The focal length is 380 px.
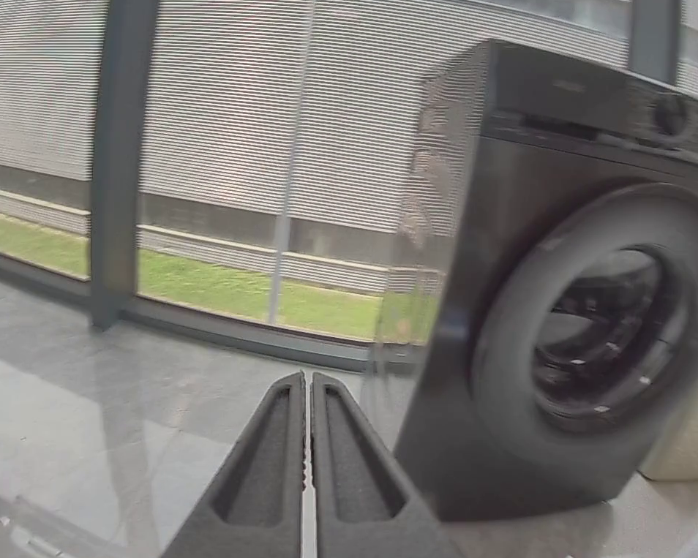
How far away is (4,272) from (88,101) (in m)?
0.756

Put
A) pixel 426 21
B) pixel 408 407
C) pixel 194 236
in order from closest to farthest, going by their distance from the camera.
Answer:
pixel 408 407 < pixel 426 21 < pixel 194 236

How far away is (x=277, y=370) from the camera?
3.673 ft

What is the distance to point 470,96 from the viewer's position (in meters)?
0.458

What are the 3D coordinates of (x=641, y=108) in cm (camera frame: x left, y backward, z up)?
(-41.2, -42.3, 20.4)

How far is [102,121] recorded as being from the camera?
0.822m

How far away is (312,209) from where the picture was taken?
3.512 ft

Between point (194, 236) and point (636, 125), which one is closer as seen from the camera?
point (636, 125)

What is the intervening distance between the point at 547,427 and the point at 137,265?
3.906 feet

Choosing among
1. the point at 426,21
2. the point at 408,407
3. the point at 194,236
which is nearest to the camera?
the point at 408,407

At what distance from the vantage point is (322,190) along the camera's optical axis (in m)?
1.049

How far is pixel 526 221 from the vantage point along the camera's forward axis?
0.485 m

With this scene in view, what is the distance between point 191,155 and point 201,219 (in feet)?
0.644

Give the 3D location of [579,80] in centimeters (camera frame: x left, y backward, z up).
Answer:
(-30.5, -40.8, 23.5)

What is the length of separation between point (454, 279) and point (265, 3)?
0.901 metres

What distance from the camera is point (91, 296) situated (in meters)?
1.025

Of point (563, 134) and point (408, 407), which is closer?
point (563, 134)

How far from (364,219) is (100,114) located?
79.6cm

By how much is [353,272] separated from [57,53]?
121.0 cm

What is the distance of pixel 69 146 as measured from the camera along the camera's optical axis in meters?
0.991

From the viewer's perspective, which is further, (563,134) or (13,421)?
(13,421)

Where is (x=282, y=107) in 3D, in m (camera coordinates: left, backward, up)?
(0.181, -0.962, 0.466)

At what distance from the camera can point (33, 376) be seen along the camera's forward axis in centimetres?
80.8
